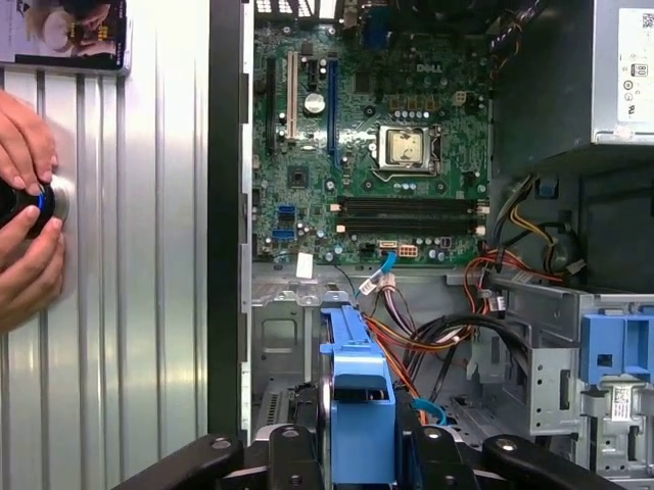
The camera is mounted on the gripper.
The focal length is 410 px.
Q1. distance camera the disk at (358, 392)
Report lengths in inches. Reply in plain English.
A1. The disk at (358, 392) lies at roughly 5.3in from the camera.

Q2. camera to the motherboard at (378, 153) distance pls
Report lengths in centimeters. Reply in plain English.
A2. The camera is separated from the motherboard at (378, 153) by 41.1cm.

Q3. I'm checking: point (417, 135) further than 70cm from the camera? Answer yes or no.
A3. no

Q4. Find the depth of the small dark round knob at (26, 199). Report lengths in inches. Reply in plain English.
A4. Relative to the camera, the small dark round knob at (26, 199) sits at a depth of 14.8in.

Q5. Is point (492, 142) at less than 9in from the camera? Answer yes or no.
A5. no

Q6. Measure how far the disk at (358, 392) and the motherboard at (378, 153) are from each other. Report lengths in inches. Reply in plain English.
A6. In the real scene, the disk at (358, 392) and the motherboard at (378, 153) are separated by 12.4in, point to point.

